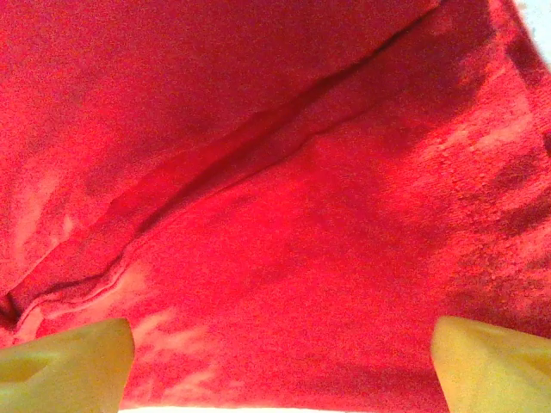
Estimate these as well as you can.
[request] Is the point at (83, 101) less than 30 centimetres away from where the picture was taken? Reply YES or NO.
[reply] YES
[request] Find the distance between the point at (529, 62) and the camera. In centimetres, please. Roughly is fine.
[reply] 7 centimetres, roughly.
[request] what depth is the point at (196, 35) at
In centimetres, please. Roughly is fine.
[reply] Around 11 centimetres.
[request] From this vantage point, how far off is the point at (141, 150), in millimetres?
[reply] About 139 millimetres from the camera.
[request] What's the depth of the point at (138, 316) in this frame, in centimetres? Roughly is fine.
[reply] Around 20 centimetres.
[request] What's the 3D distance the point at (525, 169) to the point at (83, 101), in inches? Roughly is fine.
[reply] Estimated: 6 inches.
